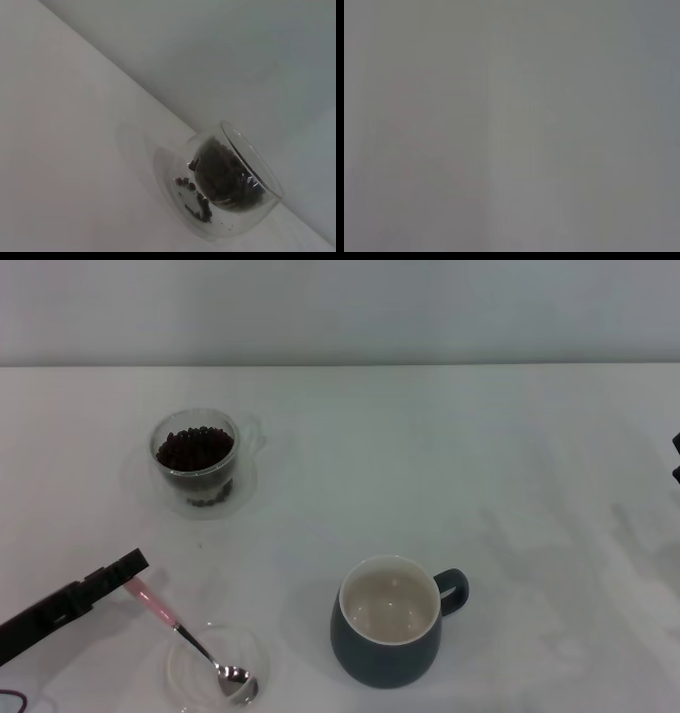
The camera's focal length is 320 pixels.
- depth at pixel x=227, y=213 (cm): 29.0
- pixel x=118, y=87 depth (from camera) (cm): 37.0
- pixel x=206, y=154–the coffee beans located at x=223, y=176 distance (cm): 2.4
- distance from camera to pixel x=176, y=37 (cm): 41.2
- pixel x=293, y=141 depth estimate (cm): 56.7
